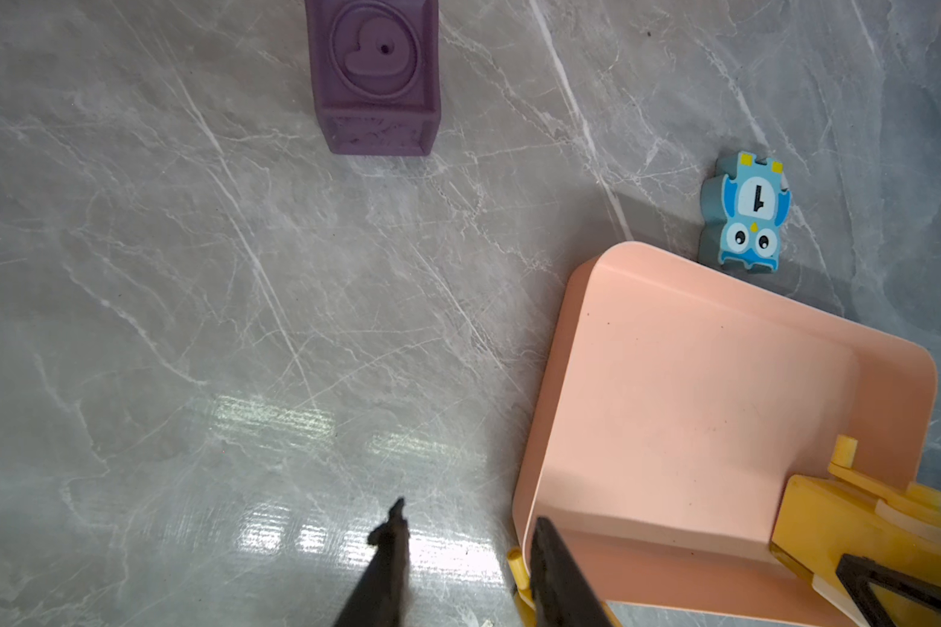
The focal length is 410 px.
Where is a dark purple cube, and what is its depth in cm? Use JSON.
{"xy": [372, 21], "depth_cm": 17.6}
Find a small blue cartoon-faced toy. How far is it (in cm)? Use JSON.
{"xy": [746, 197], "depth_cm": 26.2}
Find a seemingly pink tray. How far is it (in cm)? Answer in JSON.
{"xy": [706, 383], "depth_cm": 28.1}
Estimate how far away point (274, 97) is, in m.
0.217
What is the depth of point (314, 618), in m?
0.233
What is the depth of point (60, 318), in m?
0.200
